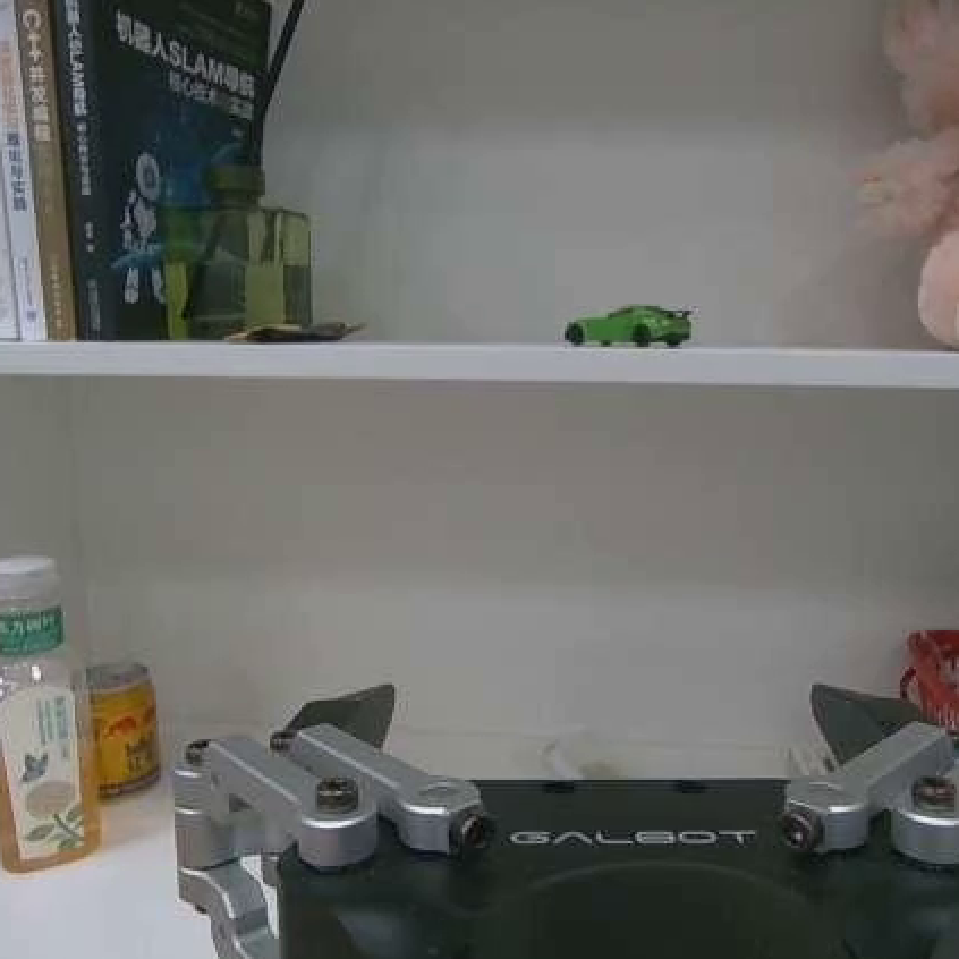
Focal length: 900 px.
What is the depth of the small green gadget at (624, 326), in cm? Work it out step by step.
True span ~ 8.1 cm
Edge pixels: (565, 326), (692, 326)
Span in pixels = 692 - 565 = 127 px
Depth = focal length * true span / span in pixels = 900 * 8.1 / 127 = 57.4 cm
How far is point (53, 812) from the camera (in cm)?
58.3
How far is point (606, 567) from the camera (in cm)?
75.3
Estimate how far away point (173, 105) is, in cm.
60.5
